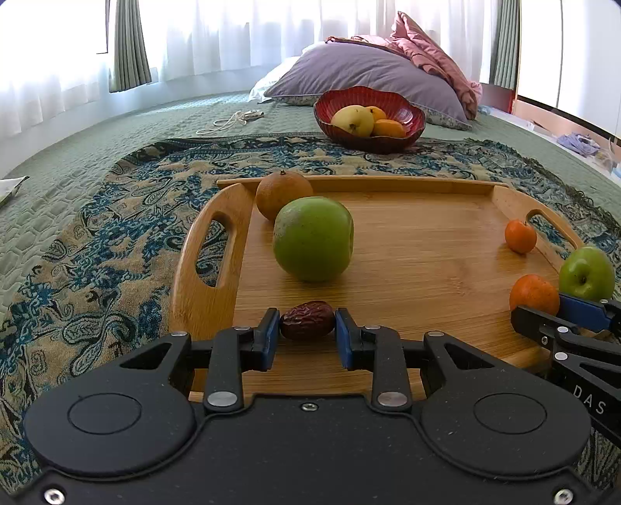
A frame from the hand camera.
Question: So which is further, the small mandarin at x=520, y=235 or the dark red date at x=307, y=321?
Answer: small mandarin

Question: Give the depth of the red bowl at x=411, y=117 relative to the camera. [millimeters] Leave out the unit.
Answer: 510

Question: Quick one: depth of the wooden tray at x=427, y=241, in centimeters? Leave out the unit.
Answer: 24.5

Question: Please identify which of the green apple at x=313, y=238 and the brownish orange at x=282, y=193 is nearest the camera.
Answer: green apple

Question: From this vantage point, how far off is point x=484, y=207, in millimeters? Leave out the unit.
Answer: 301

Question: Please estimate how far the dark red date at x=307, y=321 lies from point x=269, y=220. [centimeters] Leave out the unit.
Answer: 14.3

